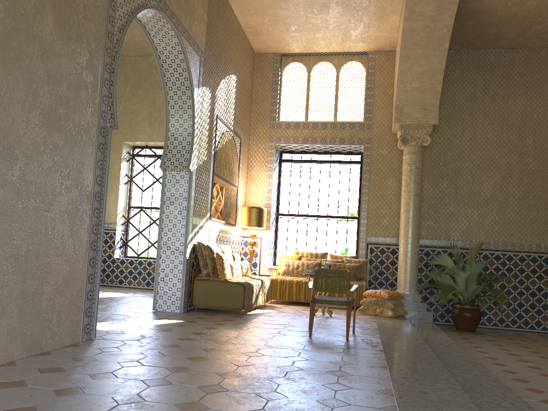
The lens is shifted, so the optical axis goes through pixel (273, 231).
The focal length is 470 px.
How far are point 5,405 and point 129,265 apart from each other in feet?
40.4

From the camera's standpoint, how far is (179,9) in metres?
9.35

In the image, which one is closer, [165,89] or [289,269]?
[165,89]

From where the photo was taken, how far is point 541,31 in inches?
515

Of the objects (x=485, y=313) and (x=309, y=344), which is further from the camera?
(x=485, y=313)

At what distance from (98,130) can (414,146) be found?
950 cm

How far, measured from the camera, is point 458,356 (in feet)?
27.2

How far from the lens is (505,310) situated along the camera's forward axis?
1373 cm

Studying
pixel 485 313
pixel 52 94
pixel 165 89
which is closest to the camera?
pixel 52 94

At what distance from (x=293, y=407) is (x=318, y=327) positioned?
16.9 ft

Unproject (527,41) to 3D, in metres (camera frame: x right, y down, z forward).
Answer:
(7.33, -5.50, 13.67)

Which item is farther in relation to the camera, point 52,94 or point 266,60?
point 266,60

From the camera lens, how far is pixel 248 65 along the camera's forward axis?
14.8m

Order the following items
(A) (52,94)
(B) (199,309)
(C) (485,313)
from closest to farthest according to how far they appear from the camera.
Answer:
(A) (52,94)
(B) (199,309)
(C) (485,313)

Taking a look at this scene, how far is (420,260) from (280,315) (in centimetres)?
546

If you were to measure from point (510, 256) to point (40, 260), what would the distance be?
12638 mm

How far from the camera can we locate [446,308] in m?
14.0

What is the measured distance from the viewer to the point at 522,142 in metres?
13.9

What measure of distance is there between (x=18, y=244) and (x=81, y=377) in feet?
5.48

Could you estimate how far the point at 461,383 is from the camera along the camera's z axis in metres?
6.32

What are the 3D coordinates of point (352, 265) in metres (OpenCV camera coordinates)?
(2.30, 0.99, 13.91)

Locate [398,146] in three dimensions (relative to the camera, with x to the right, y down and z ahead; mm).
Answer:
(3760, -2576, 14258)

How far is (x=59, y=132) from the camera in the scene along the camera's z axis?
593 cm
